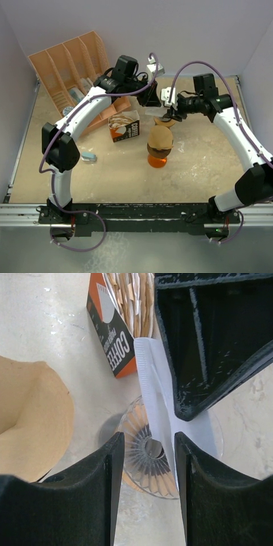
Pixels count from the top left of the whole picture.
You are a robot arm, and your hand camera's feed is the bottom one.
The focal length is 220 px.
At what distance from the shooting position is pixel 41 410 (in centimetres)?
18.5

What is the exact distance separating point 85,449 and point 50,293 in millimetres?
260

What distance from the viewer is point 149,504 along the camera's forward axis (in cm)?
38.8

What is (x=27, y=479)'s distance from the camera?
0.467 ft

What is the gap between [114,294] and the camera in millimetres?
270

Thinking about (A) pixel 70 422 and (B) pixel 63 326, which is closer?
(A) pixel 70 422

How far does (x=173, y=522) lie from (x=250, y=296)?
0.402m

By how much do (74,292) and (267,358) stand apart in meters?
0.378

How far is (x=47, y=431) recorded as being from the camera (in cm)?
17.5

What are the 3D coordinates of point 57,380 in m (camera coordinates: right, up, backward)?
(-0.055, 0.020, -0.160)

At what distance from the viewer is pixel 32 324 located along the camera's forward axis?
0.359 m

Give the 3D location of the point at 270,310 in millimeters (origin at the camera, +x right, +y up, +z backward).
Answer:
(50, 37, -80)

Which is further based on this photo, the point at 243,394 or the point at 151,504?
the point at 243,394

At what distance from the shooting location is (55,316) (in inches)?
14.57

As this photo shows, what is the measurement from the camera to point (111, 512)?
100 millimetres

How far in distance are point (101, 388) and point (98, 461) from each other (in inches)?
11.67

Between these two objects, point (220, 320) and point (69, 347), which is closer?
point (220, 320)
